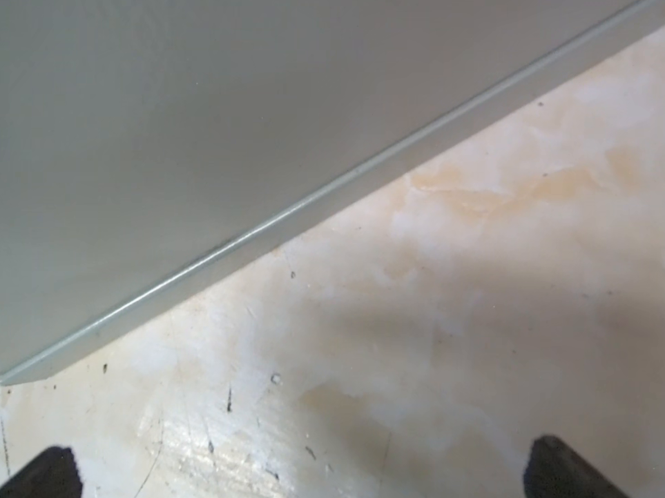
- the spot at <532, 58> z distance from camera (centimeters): 11
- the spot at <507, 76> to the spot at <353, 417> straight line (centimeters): 10
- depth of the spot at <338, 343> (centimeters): 14
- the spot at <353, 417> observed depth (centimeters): 14
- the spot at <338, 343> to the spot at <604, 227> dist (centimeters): 8
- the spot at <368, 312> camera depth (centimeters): 14
